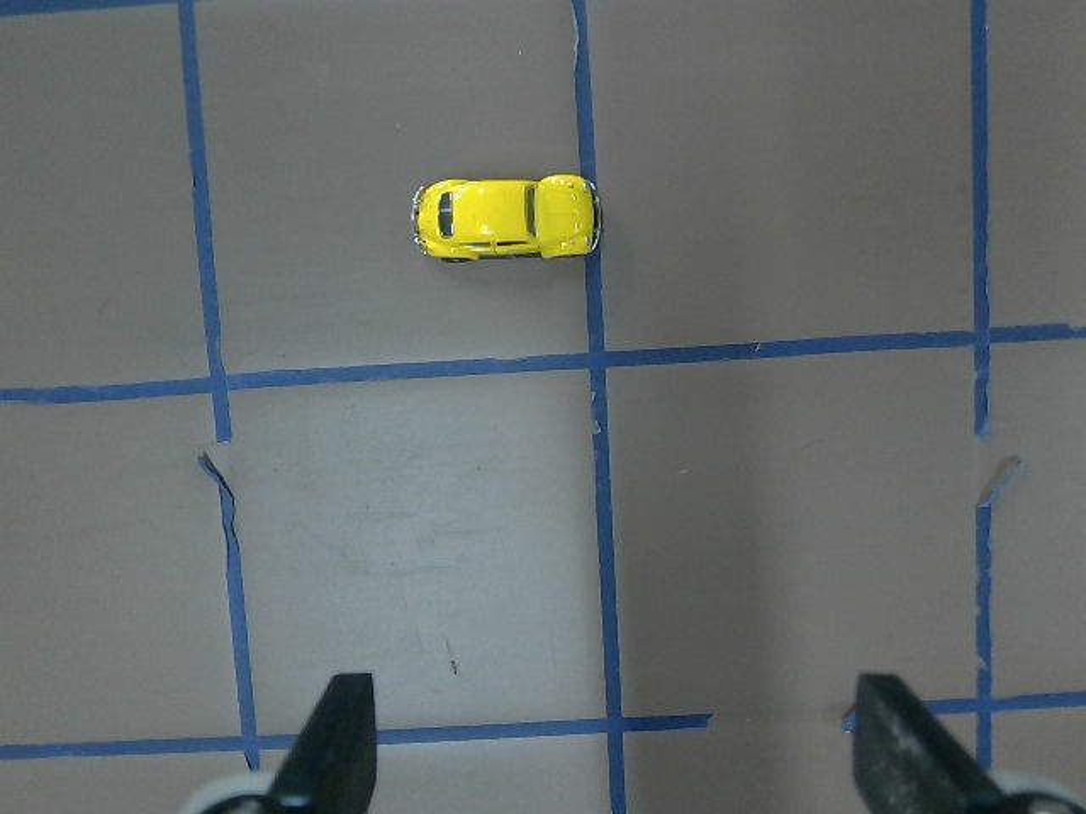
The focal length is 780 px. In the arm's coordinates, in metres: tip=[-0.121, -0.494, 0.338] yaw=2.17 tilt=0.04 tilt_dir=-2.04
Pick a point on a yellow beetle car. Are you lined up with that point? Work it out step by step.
Yellow beetle car: at (462, 219)
Spot straight below the gripper: (577, 459)
Gap right in the picture ≈ -0.065 m
Gap up in the picture ≈ 0.145 m
Picture right, in the arm's axes = (cos(yaw), sin(yaw)) = (cos(2.17), sin(2.17)) = (-0.564, 0.826)
Picture up, in the arm's axes = (-sin(yaw), cos(yaw)) = (-0.826, -0.564)
Move = gap right × picture right + gap up × picture up = -0.065 × (-0.564, 0.826) + 0.145 × (-0.826, -0.564) = (-0.083, -0.135) m
Target = tip + move = (-0.121, -0.494) + (-0.083, -0.135) = (-0.204, -0.629) m
Length of the move = √((-0.083)² + (-0.135)²) = 0.158 m
Lined up (within 0.02 m)? 0.158 ≥ 0.02, so no
